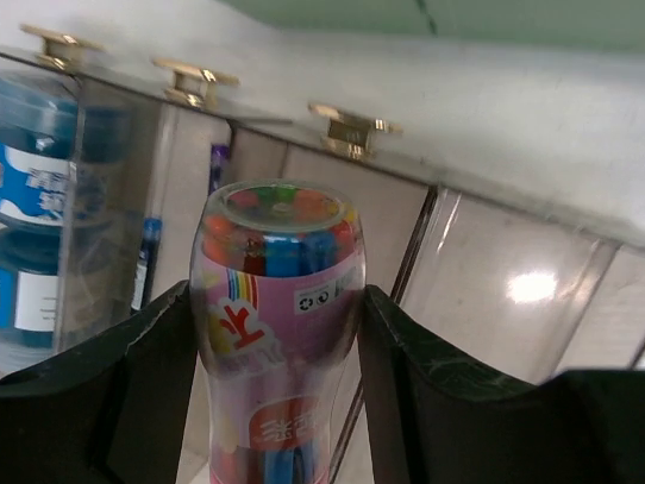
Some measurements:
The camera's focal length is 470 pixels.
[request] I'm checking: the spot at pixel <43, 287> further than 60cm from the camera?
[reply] no
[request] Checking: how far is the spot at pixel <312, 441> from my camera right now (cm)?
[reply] approx. 14cm
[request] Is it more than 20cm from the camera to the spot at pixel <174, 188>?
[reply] yes
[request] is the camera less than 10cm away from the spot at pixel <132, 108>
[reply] no
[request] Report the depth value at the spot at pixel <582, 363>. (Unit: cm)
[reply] approx. 22cm
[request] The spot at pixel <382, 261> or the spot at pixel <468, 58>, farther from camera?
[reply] the spot at pixel <382, 261>
